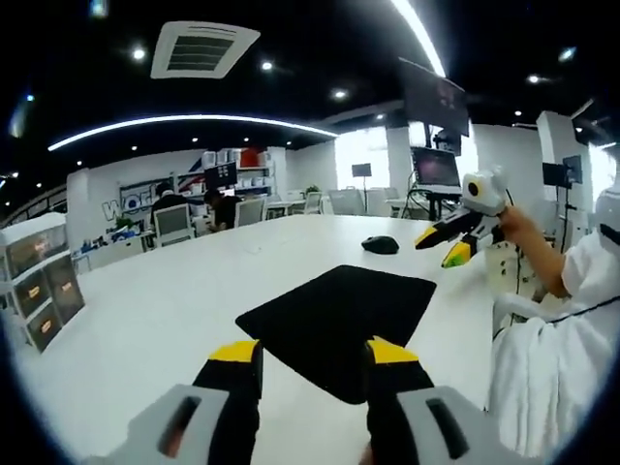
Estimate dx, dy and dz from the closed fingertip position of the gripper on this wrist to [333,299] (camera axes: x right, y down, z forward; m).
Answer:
(0.034, 0.031, 0.178)

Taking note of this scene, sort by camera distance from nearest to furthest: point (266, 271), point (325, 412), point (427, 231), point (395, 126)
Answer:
1. point (325, 412)
2. point (427, 231)
3. point (266, 271)
4. point (395, 126)

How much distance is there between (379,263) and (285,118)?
4960 millimetres

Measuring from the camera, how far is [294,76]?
2.514 m

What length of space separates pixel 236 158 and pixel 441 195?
5410mm

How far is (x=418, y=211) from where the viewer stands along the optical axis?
2.516 metres

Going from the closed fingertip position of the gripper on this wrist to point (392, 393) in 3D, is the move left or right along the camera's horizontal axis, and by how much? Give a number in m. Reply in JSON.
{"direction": "right", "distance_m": 0.034}

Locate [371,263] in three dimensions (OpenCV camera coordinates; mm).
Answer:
(127, 37, 431)

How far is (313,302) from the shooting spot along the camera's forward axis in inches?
11.73

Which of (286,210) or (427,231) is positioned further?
(286,210)

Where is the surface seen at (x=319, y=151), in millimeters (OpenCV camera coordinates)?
(184, -2930, 5876)

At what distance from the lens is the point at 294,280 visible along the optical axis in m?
0.383

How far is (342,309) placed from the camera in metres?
0.273

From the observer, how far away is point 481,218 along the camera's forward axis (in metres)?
0.249

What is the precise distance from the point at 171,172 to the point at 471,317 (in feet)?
18.119

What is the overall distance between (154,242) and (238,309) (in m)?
2.445

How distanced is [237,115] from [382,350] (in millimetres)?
4402

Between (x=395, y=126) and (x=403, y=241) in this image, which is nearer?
(x=403, y=241)

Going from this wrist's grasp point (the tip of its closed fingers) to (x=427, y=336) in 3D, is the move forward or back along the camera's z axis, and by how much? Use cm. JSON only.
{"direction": "forward", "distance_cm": 6.5}

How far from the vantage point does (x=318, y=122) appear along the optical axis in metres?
4.613

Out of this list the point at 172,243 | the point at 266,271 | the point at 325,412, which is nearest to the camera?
the point at 325,412

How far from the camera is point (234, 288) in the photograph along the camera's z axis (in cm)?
36.5

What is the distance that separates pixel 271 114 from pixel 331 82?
1676 millimetres

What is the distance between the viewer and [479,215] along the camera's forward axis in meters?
0.260

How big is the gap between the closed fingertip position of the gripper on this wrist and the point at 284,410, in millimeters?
88

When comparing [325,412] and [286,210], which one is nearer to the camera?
[325,412]

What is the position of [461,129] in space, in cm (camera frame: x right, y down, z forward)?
(89.3, -70.2, 83.2)
